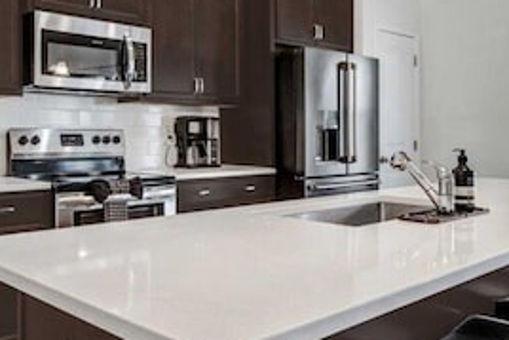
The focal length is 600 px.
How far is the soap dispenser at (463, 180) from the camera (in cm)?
220.8
